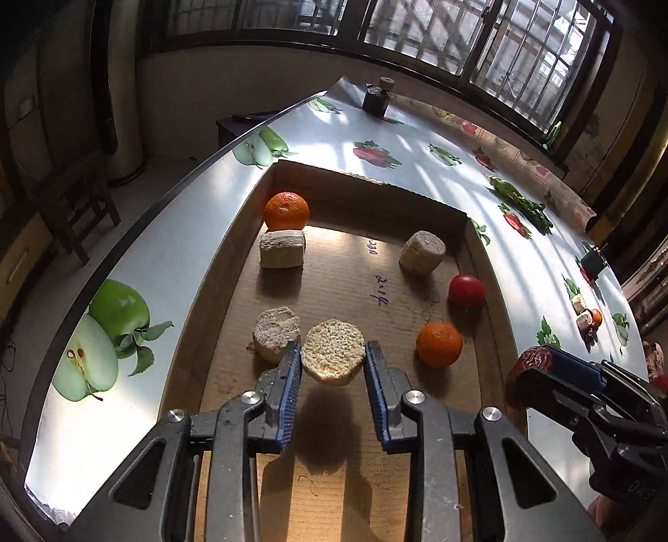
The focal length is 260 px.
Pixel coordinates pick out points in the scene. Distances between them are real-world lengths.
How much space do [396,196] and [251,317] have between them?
0.16 meters

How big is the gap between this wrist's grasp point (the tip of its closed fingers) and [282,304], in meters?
0.05

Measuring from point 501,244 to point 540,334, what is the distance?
13.1 centimetres

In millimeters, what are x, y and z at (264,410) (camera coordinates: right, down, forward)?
(-23, 44, 76)

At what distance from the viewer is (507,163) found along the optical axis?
50.8 centimetres

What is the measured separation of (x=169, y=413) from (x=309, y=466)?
83mm

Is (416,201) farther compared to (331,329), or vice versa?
(416,201)

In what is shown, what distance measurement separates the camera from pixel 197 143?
1.28 metres

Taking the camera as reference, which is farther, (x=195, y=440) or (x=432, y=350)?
(x=432, y=350)

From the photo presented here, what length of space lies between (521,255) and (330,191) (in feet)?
0.91

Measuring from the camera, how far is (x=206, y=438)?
0.06 metres

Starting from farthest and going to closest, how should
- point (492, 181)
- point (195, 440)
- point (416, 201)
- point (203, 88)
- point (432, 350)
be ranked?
point (203, 88), point (492, 181), point (416, 201), point (432, 350), point (195, 440)

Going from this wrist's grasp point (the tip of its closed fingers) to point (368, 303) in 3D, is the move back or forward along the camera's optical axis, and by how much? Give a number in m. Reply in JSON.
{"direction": "forward", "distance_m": 0.050}

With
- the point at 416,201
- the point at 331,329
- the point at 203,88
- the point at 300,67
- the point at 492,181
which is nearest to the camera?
the point at 331,329

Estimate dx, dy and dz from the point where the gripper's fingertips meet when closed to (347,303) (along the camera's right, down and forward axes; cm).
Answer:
(1.1, -1.9, 4.6)

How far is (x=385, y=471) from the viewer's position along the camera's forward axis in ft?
0.38

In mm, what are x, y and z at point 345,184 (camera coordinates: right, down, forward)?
(11, -87, 218)

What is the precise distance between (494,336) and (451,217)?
0.12m

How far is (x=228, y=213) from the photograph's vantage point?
197 millimetres

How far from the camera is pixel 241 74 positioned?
0.93 metres

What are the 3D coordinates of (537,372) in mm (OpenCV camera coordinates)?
(102, 46, 91)

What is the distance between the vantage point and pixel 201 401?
119mm

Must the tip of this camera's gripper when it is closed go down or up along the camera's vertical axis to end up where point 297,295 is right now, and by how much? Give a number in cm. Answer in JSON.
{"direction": "up", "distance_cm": 2.5}

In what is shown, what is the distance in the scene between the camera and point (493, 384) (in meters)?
0.15

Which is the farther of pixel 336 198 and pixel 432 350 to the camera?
pixel 336 198

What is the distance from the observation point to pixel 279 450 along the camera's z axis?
0.215ft

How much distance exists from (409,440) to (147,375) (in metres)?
0.14
